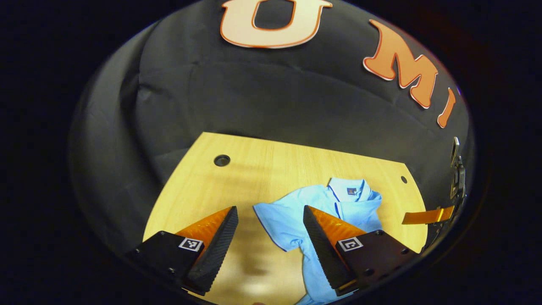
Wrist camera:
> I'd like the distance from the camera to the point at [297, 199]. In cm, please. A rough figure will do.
34 centimetres
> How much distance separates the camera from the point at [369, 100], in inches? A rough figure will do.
12 inches
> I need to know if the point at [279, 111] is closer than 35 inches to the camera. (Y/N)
Y
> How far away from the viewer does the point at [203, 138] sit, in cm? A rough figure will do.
51 centimetres
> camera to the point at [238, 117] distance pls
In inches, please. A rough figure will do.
18 inches
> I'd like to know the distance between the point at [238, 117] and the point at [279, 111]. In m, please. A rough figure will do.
0.15 metres
